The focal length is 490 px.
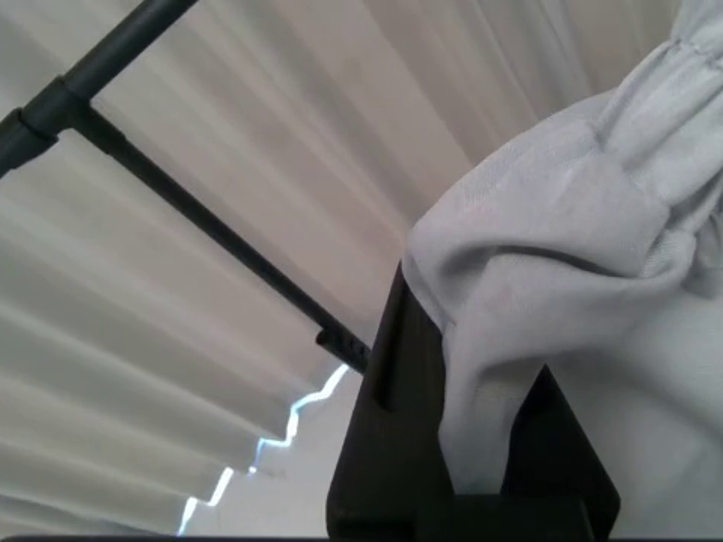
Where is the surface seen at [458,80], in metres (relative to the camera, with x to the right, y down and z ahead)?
(0.245, -0.479, 1.211)

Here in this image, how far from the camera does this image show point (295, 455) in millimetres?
1555

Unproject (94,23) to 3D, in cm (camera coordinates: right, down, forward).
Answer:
(-50.2, -46.8, 95.3)

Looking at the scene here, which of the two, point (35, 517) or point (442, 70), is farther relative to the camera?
point (35, 517)

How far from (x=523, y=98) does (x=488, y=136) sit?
5.12 inches

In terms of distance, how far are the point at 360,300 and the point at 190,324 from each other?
19.45 inches

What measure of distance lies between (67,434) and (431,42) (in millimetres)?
1392

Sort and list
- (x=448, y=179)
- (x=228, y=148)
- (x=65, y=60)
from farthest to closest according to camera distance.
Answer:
1. (x=448, y=179)
2. (x=228, y=148)
3. (x=65, y=60)

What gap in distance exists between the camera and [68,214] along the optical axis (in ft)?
3.670

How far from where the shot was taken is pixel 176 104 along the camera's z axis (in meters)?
1.070

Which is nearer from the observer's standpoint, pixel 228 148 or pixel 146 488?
pixel 228 148

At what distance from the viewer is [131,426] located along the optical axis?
55.97 inches

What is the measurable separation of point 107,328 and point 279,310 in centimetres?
43.3

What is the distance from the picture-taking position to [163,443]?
1.494m

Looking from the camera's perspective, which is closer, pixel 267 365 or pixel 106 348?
pixel 106 348

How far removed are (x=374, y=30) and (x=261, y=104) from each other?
30.2 cm

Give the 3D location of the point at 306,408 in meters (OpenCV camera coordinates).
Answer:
(-0.182, 0.464, 1.655)

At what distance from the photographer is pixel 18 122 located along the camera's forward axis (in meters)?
0.401

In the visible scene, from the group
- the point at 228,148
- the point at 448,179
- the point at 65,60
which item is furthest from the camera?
the point at 448,179

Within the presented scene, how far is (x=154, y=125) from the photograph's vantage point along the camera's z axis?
108.3 centimetres

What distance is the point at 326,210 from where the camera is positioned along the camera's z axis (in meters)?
1.318

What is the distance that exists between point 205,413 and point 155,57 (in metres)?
0.991

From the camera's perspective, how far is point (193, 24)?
987 mm
